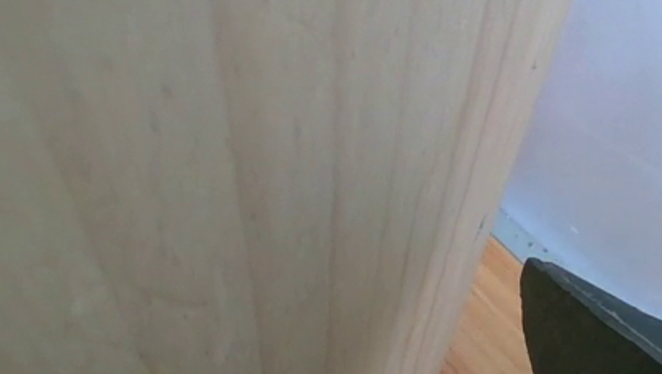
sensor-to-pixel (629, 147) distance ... 16.0 inches.
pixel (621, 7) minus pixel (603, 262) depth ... -3.8 inches.
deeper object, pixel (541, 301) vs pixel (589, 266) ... Pixel (589, 266).
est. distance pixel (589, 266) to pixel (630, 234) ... 2.1 inches.
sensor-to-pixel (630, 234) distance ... 17.1 inches.
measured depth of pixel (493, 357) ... 17.2 inches.
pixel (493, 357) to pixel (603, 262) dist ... 4.1 inches.
